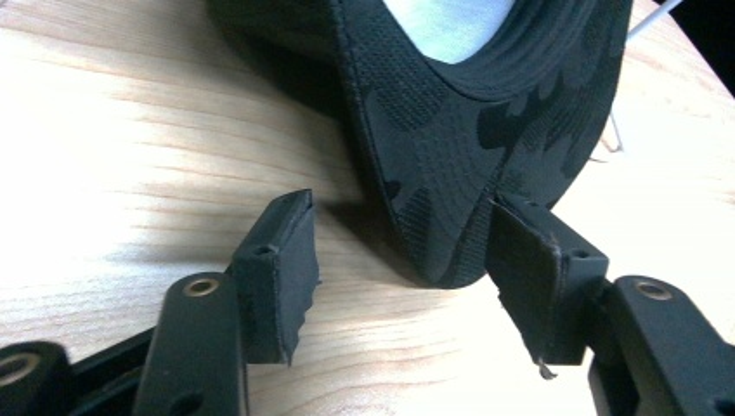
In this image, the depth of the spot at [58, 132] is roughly 11.0 cm.
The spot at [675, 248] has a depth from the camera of 24.3 cm.
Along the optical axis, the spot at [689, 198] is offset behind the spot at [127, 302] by 19.0 cm.
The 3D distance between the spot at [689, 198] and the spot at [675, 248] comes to 7.5 cm.
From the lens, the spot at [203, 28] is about 15.3 cm away.
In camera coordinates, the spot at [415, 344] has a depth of 12.9 cm.
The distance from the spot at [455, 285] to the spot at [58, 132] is 13.8 cm.
